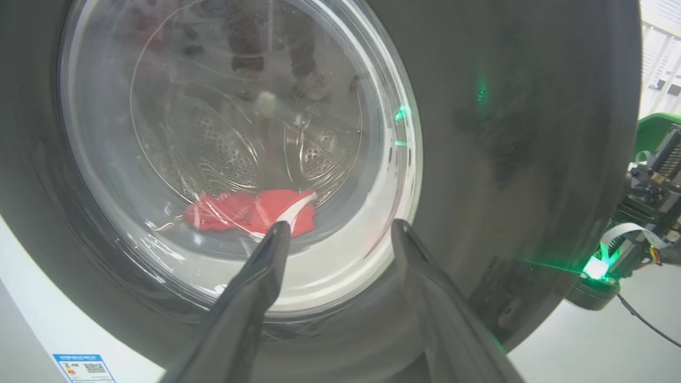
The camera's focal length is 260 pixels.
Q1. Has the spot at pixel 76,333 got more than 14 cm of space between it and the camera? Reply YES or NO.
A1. YES.

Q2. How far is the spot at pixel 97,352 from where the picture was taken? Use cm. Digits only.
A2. 36.0

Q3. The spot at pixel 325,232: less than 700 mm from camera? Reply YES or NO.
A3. YES.

